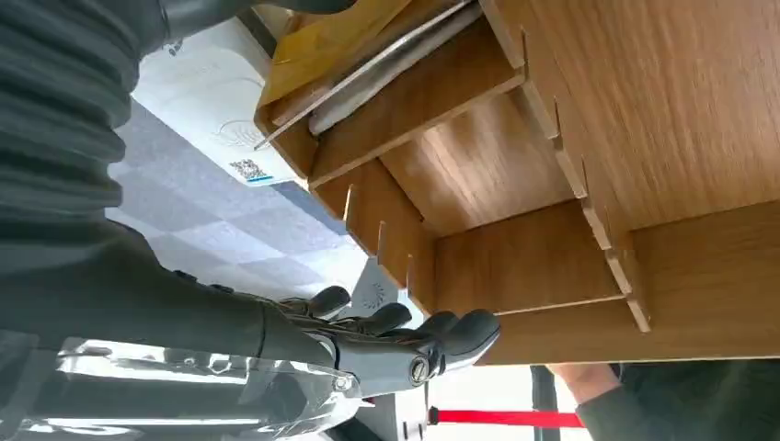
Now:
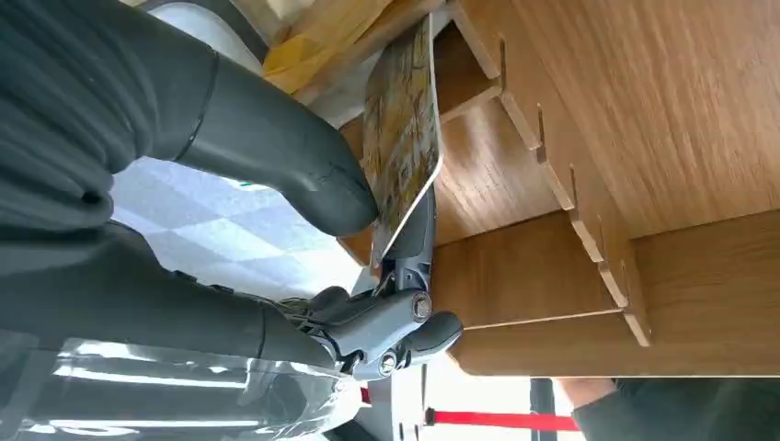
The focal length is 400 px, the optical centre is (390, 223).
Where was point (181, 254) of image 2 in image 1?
[181, 258]
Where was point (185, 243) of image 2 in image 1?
[184, 246]
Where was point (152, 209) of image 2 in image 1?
[151, 213]
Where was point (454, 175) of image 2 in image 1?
[461, 167]
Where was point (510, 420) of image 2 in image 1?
[513, 417]
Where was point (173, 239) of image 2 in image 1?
[172, 243]
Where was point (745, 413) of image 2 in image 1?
[748, 406]
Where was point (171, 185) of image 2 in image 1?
[171, 188]
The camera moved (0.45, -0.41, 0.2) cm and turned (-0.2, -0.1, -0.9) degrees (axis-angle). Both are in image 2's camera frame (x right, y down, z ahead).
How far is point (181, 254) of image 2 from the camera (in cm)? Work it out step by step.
Match in image 1: (181, 258)
Lens distortion: small
Corrected for the turn = (181, 258) rotated by (0.2, 0.1, 0.9) degrees = (181, 253)
Parallax in y = 253 − 254 = -1 px, too small to triangulate
Depth ≈ 272.8 cm
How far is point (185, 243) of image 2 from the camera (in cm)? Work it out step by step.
Match in image 1: (184, 246)
Lens distortion: small
Corrected for the turn = (184, 246) rotated by (0.2, 0.1, 0.9) degrees = (185, 241)
Parallax in y = 241 − 243 = -2 px, too small to triangulate
Depth ≈ 255.2 cm
